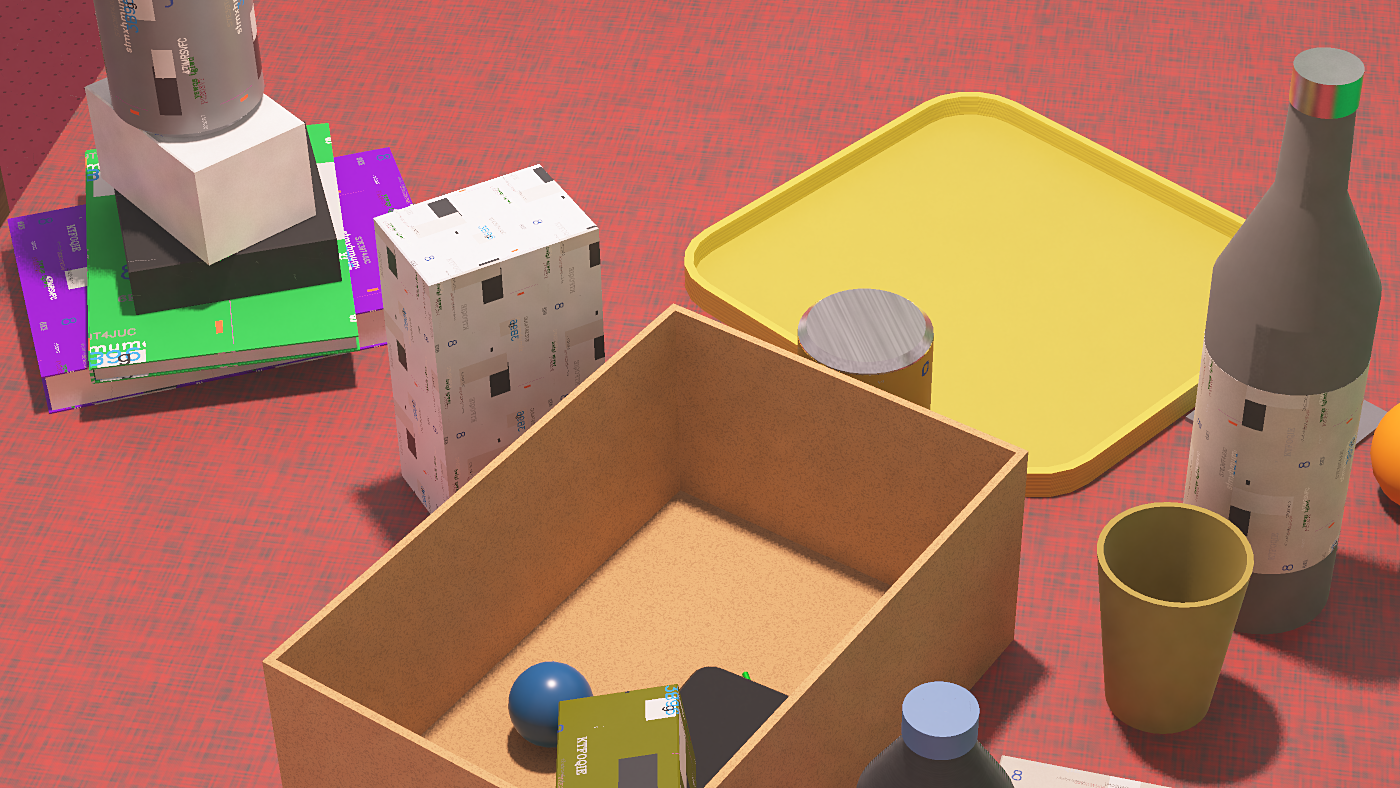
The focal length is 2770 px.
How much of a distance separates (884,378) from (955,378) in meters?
0.183

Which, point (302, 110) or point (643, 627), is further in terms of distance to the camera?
point (302, 110)

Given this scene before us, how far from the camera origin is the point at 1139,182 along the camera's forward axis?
1.629m

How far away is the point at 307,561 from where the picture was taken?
1399mm

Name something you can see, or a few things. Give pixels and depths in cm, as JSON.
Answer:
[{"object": "ball", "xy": [544, 699], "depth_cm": 126.8}]

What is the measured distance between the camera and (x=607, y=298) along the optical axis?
5.132 feet

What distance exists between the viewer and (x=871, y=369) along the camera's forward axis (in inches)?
52.00

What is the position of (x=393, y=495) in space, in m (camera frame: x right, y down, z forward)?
(-0.159, 0.053, 1.437)

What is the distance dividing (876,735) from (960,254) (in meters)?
0.422

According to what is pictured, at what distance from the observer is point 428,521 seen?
4.072 feet

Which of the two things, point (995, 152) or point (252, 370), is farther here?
point (995, 152)

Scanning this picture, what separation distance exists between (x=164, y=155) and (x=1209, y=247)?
589 mm

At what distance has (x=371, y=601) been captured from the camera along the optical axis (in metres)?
1.222

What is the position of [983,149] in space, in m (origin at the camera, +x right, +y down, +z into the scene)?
(0.170, -0.147, 1.668)

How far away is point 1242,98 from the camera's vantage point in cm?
171.2

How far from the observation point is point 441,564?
4.134 ft

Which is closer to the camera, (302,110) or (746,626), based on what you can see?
(746,626)

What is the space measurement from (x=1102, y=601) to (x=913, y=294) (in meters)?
0.332
